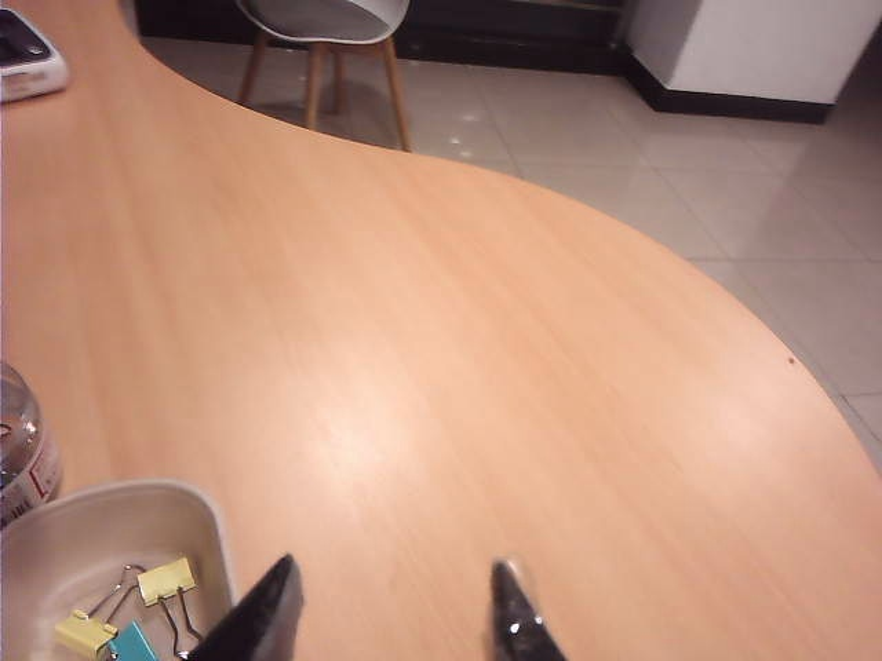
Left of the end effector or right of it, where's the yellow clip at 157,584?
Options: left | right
left

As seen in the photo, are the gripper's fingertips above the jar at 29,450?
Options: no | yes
no

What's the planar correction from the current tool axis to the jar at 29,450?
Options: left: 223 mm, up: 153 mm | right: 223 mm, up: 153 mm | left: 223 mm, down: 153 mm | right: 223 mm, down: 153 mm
left: 223 mm, down: 153 mm

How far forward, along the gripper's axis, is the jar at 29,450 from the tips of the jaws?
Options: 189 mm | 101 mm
189 mm

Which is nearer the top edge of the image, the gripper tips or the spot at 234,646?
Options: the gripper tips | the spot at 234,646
the gripper tips

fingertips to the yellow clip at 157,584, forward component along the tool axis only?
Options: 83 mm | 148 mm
148 mm

